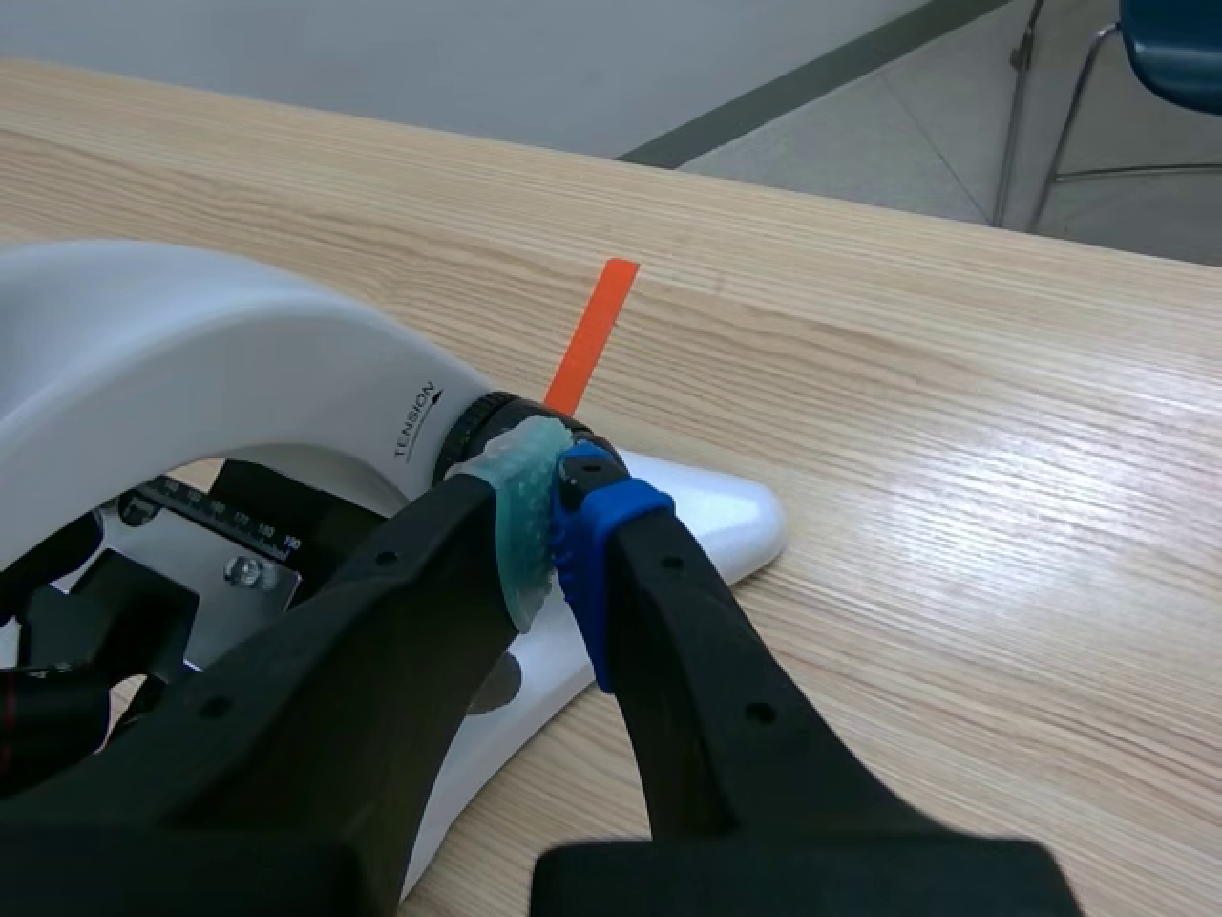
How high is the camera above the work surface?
around 363 mm
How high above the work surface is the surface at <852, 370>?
around 0 mm
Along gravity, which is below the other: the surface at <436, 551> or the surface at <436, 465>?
the surface at <436, 465>
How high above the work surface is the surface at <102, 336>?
around 261 mm
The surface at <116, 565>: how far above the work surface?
around 190 mm
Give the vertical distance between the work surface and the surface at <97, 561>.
around 190 mm
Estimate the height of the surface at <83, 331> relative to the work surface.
around 261 mm
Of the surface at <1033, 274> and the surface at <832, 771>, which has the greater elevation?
the surface at <832, 771>
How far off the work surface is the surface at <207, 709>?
around 305 mm
